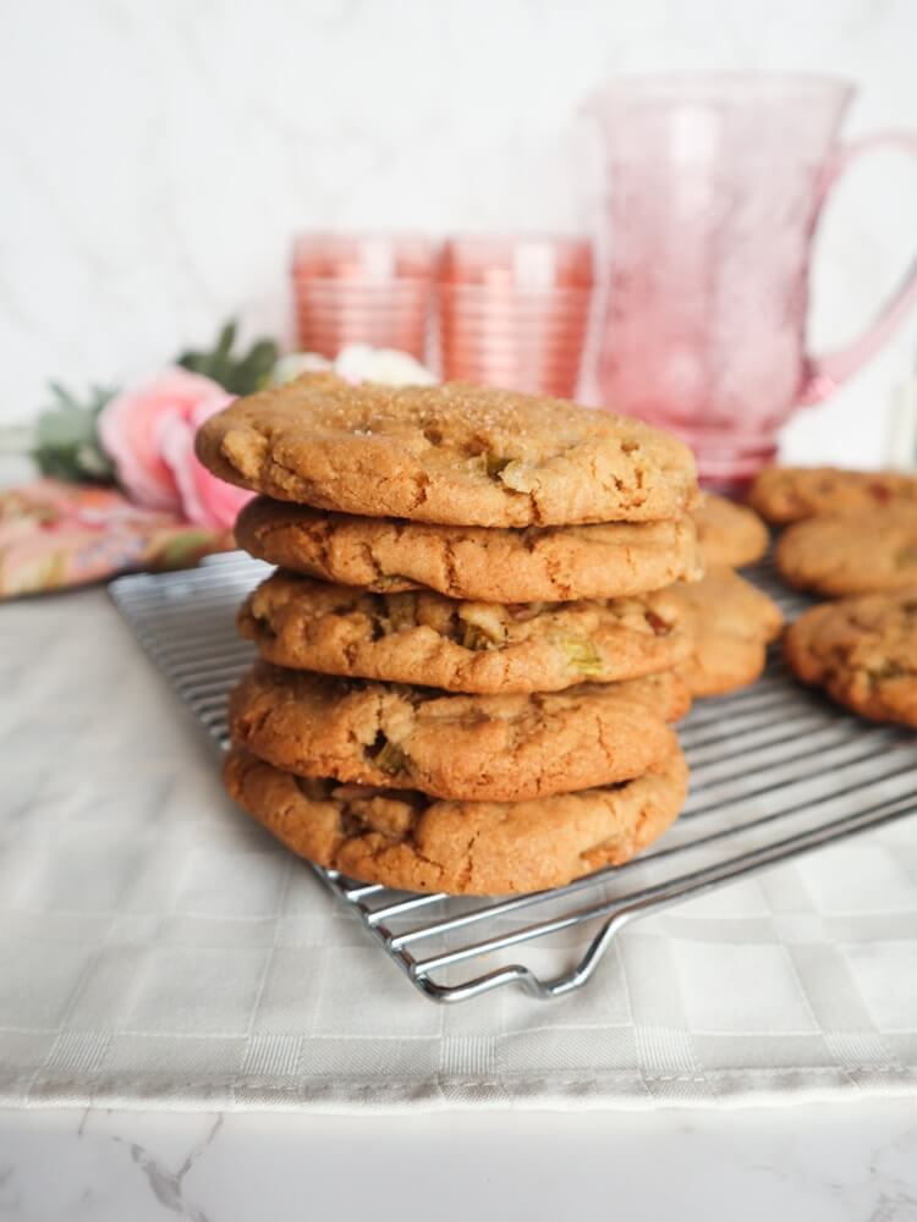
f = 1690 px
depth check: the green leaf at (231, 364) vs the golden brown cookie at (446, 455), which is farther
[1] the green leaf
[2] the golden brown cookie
1
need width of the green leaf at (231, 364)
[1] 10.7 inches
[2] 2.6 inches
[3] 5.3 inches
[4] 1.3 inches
4
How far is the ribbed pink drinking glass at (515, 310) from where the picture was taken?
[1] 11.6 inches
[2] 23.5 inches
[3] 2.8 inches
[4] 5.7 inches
2
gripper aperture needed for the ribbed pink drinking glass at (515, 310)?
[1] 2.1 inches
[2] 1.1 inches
1
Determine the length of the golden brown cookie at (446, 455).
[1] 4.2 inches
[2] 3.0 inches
1
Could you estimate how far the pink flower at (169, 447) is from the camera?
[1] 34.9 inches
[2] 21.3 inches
2
